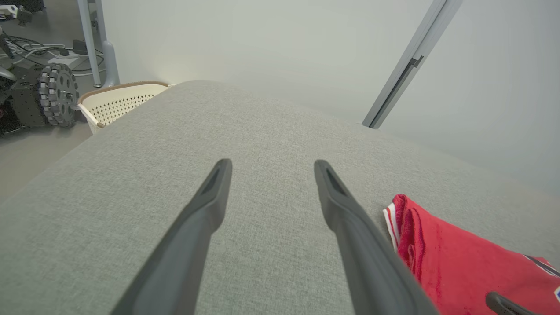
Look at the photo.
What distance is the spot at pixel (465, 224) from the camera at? 0.290 meters
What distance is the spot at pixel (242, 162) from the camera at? 0.279 meters
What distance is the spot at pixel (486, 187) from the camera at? 0.391 meters
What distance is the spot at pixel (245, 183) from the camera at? 0.255 meters
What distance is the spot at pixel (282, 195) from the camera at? 0.254 meters
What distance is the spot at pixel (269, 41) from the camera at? 0.672 meters
